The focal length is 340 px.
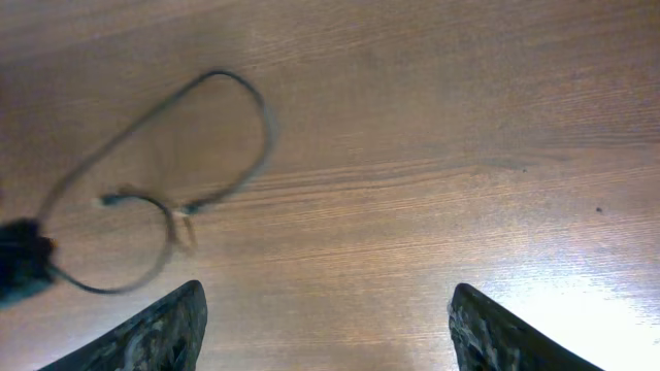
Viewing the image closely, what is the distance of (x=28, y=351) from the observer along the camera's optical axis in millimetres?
468

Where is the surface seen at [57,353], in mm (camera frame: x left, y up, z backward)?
(374, -236, -460)

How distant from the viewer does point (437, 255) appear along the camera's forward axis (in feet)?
1.254

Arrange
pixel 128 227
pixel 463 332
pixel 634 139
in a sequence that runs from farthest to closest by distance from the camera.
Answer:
1. pixel 128 227
2. pixel 634 139
3. pixel 463 332

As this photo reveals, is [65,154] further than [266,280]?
Yes

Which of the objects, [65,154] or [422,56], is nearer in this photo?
[422,56]

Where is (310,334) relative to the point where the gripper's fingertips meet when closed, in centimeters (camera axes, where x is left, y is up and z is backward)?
(1.9, -14.6, -30.8)

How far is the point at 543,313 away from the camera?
1.184 feet

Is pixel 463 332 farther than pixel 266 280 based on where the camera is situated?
No

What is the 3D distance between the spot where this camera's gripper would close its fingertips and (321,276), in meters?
0.318

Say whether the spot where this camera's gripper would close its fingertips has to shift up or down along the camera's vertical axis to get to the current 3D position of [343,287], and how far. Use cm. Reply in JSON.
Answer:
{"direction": "down", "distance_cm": 8.8}

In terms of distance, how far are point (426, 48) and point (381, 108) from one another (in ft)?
0.290

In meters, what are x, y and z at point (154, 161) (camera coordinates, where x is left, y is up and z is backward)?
(0.233, 0.031, -0.450)

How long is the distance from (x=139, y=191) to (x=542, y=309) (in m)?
0.513

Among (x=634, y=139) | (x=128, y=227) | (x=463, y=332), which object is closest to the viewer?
(x=463, y=332)

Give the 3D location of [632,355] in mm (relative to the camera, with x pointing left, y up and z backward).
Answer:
(-317, -177, -345)

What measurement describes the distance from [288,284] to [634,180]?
0.399m

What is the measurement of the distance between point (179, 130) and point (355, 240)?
27.3 centimetres

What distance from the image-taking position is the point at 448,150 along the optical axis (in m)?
0.386

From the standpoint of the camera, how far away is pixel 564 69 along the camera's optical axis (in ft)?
1.211

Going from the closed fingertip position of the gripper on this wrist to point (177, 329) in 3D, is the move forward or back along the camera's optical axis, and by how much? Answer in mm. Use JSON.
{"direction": "back", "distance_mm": 17}

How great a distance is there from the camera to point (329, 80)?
41.4 cm

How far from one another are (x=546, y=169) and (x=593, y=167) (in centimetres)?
4.8

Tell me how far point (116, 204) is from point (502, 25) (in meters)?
0.541

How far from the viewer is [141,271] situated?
44.5 cm

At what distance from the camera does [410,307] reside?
15.13 inches

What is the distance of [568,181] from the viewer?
36.3 cm
